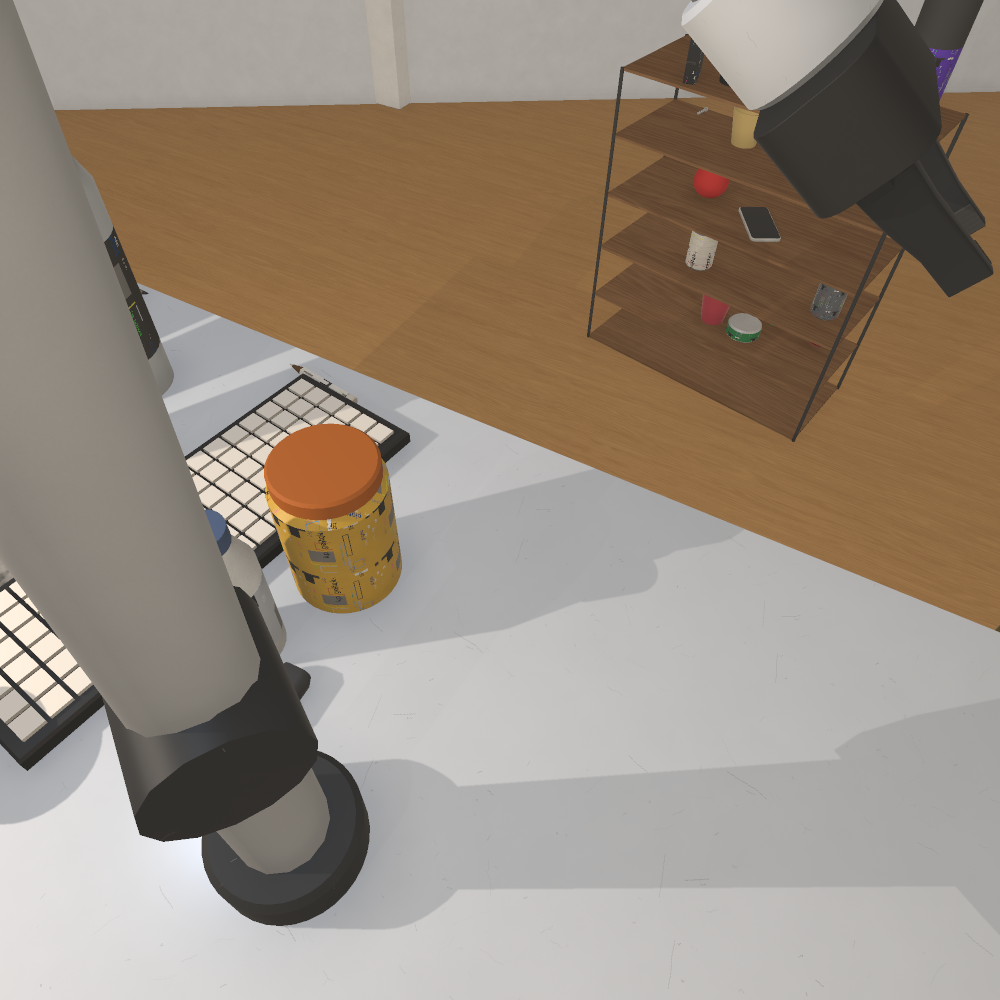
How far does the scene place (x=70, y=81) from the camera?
299.7 centimetres

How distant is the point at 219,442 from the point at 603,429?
1.38 meters

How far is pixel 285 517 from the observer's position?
462 millimetres

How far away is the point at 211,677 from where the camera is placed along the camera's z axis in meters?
0.25

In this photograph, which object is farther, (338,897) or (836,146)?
(338,897)

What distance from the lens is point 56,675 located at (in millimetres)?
488

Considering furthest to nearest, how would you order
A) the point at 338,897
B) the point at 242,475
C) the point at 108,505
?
the point at 242,475
the point at 338,897
the point at 108,505

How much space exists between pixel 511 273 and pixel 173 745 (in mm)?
2247

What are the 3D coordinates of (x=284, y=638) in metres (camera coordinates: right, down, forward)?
(-0.150, 0.096, 0.519)

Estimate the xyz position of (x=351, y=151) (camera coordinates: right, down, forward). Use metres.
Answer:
(-0.572, -1.342, 2.871)

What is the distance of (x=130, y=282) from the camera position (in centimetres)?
61.4

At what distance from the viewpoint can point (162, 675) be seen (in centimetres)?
23.1

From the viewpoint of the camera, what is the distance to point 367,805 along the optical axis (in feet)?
1.48

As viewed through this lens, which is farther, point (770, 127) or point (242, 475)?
point (242, 475)

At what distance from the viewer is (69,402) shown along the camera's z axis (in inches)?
6.14

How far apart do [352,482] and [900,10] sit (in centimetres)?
36.8

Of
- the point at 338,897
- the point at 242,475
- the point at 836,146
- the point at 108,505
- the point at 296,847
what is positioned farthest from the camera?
the point at 242,475

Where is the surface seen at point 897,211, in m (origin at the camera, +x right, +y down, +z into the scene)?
(0.178, -0.129, 0.334)

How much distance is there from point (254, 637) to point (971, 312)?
2.55m

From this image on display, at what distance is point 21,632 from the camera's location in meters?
0.50

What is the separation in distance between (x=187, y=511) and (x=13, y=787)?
1.216 feet

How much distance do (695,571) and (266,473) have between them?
0.32 m
